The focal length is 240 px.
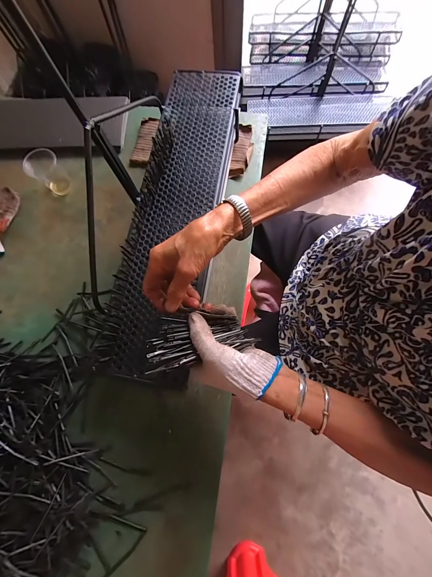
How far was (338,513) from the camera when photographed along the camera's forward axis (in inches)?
33.60

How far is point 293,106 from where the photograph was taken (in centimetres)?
106.5

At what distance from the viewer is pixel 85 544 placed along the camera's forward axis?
1.223ft

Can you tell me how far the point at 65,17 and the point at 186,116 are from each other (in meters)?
0.892

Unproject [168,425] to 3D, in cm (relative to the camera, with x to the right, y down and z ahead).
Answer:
(-8.1, 23.4, 41.8)

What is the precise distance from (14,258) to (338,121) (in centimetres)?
121.9

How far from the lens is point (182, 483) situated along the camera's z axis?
1.295 feet

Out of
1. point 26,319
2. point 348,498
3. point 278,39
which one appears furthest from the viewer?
point 278,39

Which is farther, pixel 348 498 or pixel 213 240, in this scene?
pixel 348 498

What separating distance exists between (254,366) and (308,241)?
0.345 meters

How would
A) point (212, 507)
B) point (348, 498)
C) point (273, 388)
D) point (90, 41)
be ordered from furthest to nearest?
point (90, 41), point (348, 498), point (212, 507), point (273, 388)

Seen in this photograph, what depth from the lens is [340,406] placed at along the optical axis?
29.0cm

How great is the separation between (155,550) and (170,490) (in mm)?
81

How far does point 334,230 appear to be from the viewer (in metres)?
0.490

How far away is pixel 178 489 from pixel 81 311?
0.352m

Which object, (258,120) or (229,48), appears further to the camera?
(229,48)

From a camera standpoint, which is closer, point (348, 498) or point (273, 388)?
point (273, 388)

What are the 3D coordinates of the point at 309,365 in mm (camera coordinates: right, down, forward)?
(164, 135, 427)

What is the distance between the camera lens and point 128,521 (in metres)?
0.382

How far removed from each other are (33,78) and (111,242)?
97.1cm

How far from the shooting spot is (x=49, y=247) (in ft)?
1.713

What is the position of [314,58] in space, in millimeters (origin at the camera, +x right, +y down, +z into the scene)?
(464, -1080, 1147)

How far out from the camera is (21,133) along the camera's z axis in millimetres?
587
